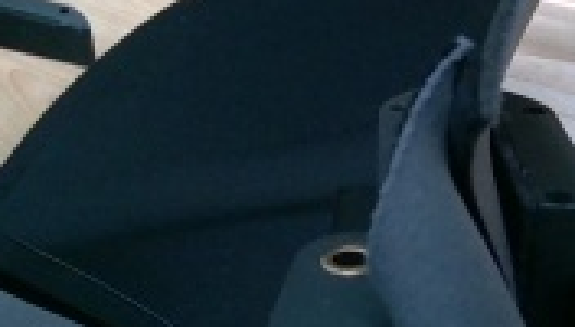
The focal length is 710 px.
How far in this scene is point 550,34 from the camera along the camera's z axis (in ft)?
0.816

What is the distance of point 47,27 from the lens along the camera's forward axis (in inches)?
9.25

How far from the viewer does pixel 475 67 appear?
0.102 m

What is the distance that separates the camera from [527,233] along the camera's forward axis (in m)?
0.079

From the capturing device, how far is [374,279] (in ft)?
0.245

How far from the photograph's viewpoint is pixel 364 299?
0.240 feet

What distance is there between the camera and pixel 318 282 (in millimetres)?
76

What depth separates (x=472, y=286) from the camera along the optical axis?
2.66 inches

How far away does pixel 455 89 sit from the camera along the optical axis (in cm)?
10.0
